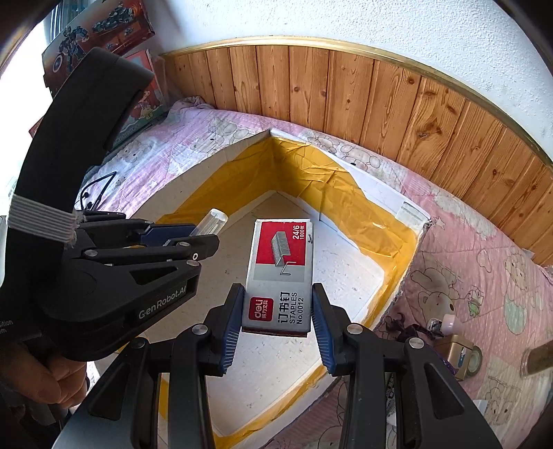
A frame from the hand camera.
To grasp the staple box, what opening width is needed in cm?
around 3.7 cm
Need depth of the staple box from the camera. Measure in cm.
around 11.6 cm
